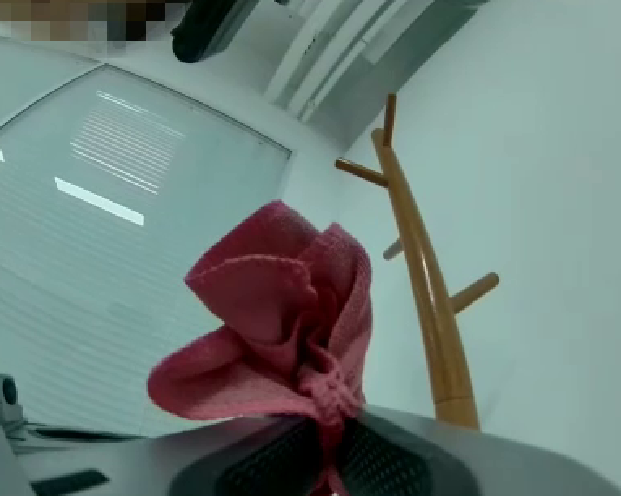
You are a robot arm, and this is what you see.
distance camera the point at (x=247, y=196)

Around 90.3 cm

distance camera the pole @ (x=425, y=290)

Around 20.2 cm

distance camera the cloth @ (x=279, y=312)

Around 10.2 cm

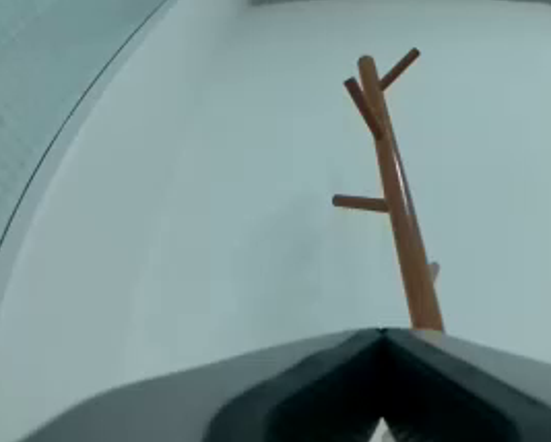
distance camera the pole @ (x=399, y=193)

Around 33.6 cm

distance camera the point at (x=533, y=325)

Around 39.9 cm

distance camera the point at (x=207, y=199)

Around 71.5 cm

